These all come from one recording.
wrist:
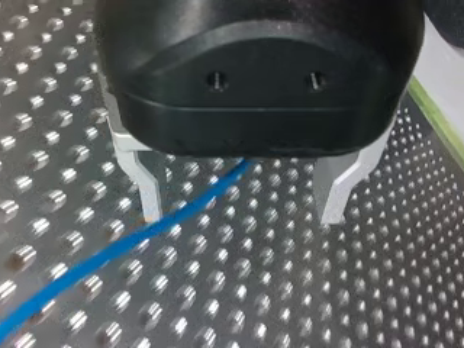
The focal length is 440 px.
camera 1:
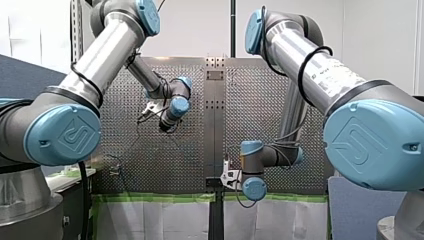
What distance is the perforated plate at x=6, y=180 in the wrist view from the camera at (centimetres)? 17.6
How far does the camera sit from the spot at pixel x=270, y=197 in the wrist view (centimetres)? 26.7
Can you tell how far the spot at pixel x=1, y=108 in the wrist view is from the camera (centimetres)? 19.1
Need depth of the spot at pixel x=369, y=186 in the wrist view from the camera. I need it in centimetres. 34.4
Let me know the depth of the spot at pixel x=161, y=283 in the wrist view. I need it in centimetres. 19.3
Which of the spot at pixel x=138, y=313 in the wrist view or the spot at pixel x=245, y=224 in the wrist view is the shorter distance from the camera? spot at pixel x=138, y=313 in the wrist view
